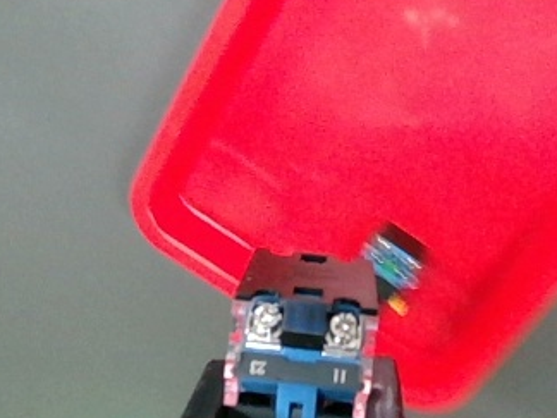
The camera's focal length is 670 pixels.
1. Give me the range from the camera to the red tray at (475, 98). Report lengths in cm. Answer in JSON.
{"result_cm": 39.8}
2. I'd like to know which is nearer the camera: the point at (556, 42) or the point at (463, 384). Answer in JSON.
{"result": "point at (556, 42)"}
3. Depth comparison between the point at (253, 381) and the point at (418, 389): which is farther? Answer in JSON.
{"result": "point at (418, 389)"}
